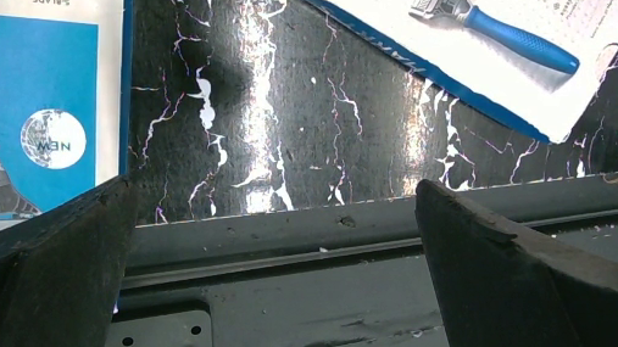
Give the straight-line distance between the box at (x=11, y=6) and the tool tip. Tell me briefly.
Something like 14.3 cm.

